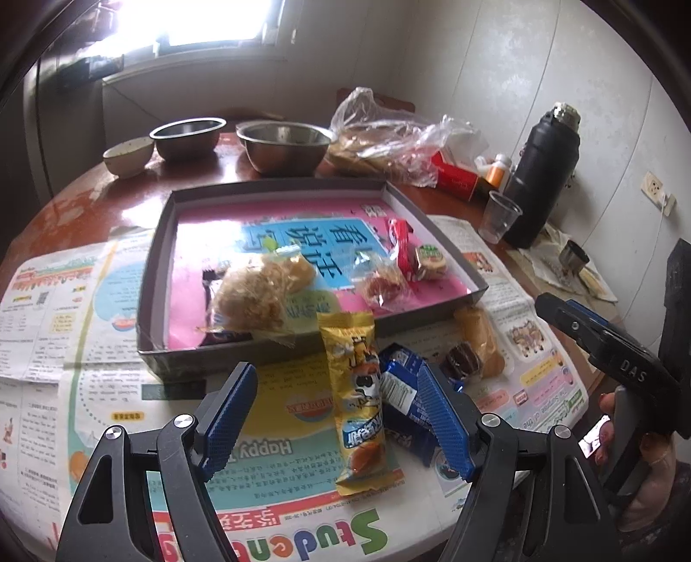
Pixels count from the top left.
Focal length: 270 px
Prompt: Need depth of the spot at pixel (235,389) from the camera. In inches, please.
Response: 4 in

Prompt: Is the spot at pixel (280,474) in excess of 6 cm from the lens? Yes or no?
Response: yes

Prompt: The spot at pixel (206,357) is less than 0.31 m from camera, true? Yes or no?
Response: yes

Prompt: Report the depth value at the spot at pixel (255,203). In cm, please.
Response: 31 cm

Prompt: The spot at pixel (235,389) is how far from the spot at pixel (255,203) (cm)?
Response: 27 cm

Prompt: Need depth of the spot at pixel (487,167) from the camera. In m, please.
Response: 0.57 m

